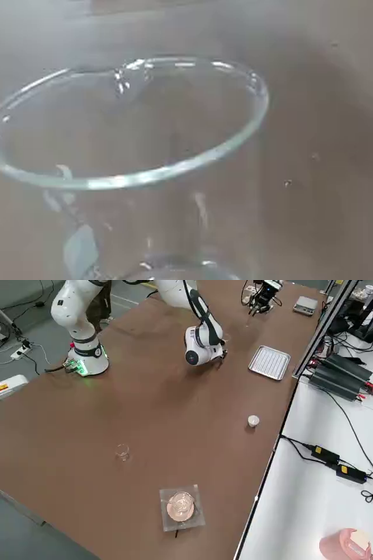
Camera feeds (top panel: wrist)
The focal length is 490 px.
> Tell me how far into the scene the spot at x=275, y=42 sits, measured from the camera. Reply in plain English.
In camera coordinates, the spot at x=275, y=42 has a depth of 45.3 cm.
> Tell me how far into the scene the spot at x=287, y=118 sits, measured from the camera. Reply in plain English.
In camera coordinates, the spot at x=287, y=118 has a depth of 32.3 cm.
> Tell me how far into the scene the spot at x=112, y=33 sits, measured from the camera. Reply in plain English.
In camera coordinates, the spot at x=112, y=33 has a depth of 53.9 cm.
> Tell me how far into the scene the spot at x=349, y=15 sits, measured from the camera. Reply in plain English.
In camera coordinates, the spot at x=349, y=15 has a depth of 49.8 cm.
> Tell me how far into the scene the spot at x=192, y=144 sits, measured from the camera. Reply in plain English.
In camera coordinates, the spot at x=192, y=144 has a depth of 18.3 cm.
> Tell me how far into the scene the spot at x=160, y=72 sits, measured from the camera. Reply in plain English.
In camera coordinates, the spot at x=160, y=72 has a depth of 41.0 cm.
